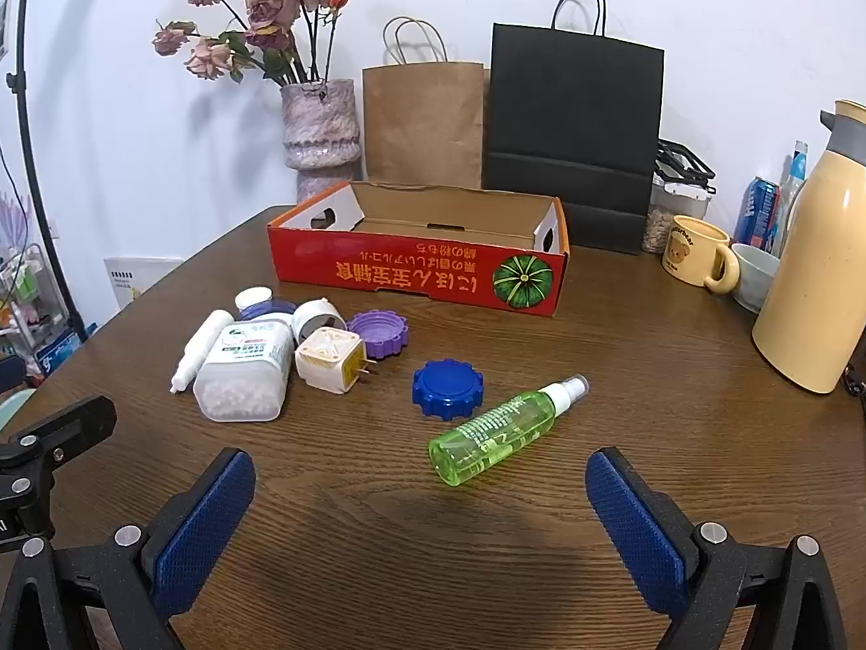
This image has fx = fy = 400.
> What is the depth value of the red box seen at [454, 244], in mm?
372 mm
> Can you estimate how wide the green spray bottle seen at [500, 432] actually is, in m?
0.030 m
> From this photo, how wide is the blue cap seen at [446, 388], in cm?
5.1 cm
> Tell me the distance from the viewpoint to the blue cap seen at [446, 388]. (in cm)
28.0 cm
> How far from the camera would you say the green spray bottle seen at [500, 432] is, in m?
0.230 m
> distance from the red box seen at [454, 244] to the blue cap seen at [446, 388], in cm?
15.4 cm
